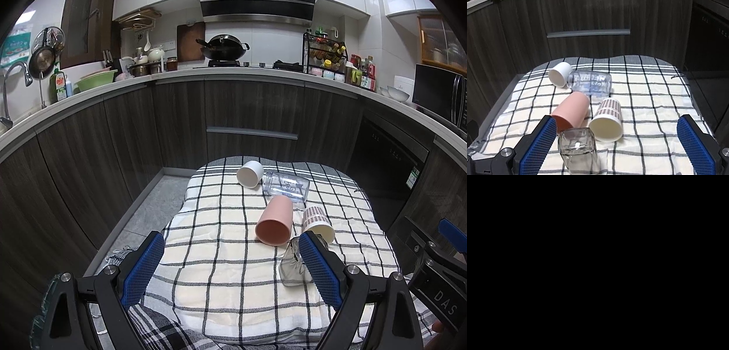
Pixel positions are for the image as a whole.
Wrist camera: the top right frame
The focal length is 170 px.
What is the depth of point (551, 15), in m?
1.03
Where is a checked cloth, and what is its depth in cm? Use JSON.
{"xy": [642, 171], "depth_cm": 28.7}
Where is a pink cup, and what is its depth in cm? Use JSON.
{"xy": [570, 111], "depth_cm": 34.9}
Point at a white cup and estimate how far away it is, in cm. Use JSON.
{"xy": [560, 73], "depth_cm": 49.1}
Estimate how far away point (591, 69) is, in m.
0.61
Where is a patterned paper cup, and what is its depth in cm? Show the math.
Position in the image: (607, 120)
Edges: (590, 121), (621, 118)
Apparent size = √((621 − 590)² + (121 − 118)²) = 31 px
Actual size ≈ 6.4 cm
Depth = focal length × actual size ÷ apparent size = 170 × 6.4 ÷ 31 = 35.1 cm
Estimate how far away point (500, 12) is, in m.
1.00
